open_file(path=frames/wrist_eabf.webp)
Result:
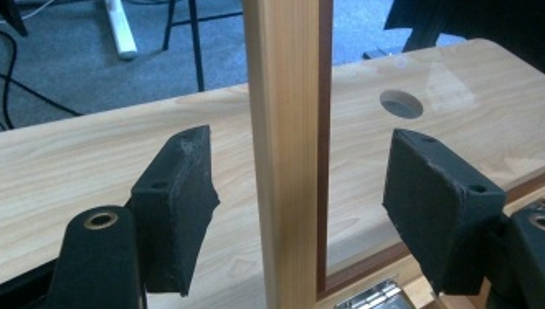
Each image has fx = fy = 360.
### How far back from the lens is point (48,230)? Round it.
about 25 cm

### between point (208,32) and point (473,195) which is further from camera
point (208,32)

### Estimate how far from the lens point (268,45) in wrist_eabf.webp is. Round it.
about 10 cm

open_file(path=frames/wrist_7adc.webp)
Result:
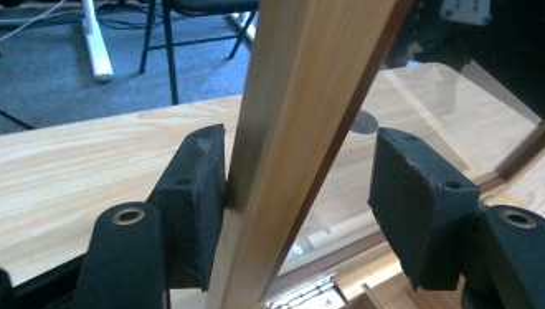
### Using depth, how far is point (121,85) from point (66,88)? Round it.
about 19 cm

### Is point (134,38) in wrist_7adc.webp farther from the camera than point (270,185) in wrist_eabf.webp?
yep

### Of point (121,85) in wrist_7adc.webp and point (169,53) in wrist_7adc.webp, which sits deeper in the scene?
point (121,85) in wrist_7adc.webp

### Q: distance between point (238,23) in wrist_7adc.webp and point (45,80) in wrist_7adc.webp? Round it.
about 91 cm

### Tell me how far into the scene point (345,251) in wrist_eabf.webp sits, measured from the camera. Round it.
about 16 cm

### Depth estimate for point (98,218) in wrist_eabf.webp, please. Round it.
about 7 cm

